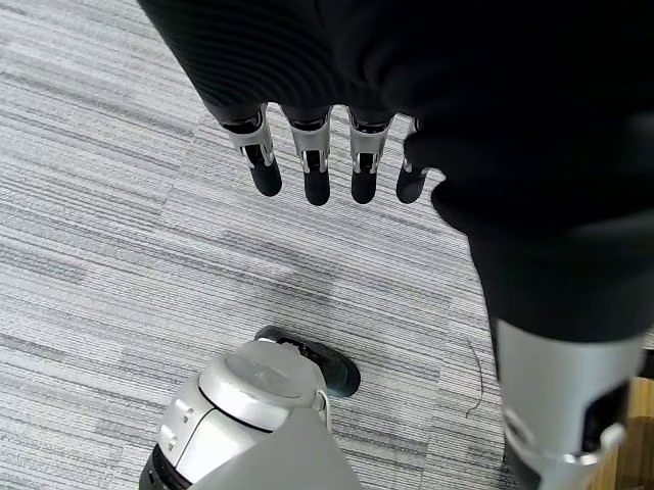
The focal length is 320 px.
depth to the surface at column 230, row 314 (centimetres) = 51.9
the surface at column 205, row 27 z-depth (centimetres) = 6.7
camera depth of the surface at column 341, row 190 (centimetres) = 57.8
lens-to-surface at column 190, row 213 distance (centimetres) = 53.4
the surface at column 614, row 302 depth estimate (centimetres) = 5.4
the surface at column 119, row 397 depth (centimetres) = 48.6
range to the surface at column 375, row 296 (centimetres) = 55.6
3D dist the surface at column 190, row 213 to the surface at column 341, row 190 (centimetres) = 26.1
